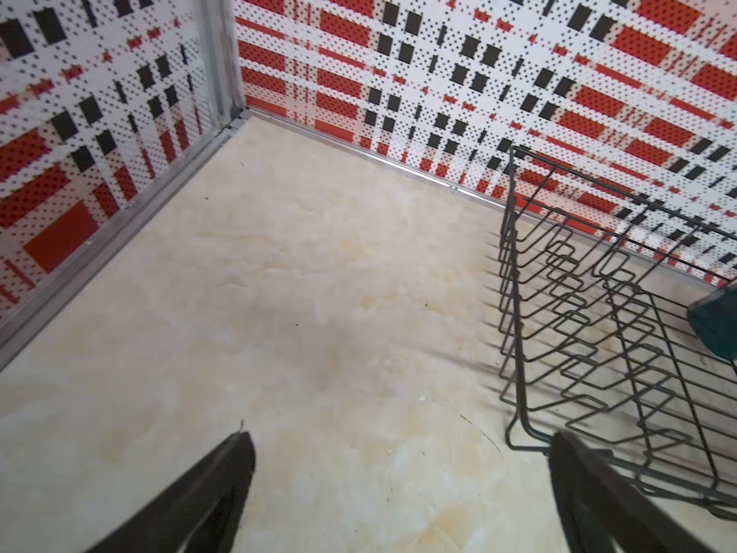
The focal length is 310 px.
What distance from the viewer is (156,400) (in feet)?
0.872

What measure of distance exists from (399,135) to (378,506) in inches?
18.77

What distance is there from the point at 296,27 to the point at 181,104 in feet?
0.607

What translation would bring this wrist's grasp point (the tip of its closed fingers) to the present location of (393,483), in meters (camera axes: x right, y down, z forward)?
(0.013, 0.111, 0.165)

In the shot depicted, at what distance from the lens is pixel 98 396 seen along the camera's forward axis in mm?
261

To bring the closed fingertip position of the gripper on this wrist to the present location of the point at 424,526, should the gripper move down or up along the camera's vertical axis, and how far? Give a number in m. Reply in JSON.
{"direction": "down", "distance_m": 0.137}

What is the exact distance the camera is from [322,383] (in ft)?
0.965

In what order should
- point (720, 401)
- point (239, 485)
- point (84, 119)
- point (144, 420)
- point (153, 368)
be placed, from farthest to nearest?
point (720, 401), point (84, 119), point (153, 368), point (144, 420), point (239, 485)

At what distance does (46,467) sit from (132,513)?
0.066 meters

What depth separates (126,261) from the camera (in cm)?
32.6

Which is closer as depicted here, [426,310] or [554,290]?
[426,310]

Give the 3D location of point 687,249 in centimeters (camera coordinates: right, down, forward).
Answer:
(60.4, -4.7, 52.4)

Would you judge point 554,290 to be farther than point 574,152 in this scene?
No

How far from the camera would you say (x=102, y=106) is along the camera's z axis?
0.349 metres

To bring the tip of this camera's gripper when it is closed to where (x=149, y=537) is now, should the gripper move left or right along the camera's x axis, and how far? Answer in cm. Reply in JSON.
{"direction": "left", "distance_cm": 4.9}

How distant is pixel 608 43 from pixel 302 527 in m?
0.572

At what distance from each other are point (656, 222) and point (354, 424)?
0.617 metres

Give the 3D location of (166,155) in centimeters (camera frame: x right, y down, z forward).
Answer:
(-27.3, -15.6, 45.6)

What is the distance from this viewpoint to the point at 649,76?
0.363 m

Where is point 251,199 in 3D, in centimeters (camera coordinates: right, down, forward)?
(-14.1, -8.9, 40.0)

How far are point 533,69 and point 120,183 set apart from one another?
0.539 m

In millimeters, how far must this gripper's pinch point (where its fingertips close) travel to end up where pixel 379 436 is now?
201

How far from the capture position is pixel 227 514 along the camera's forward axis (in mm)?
86

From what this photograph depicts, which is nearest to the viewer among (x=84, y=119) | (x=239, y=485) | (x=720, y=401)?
(x=239, y=485)

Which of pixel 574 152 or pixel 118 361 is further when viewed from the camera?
pixel 574 152

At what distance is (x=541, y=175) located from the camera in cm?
50.5

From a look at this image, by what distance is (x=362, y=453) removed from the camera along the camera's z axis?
268 millimetres
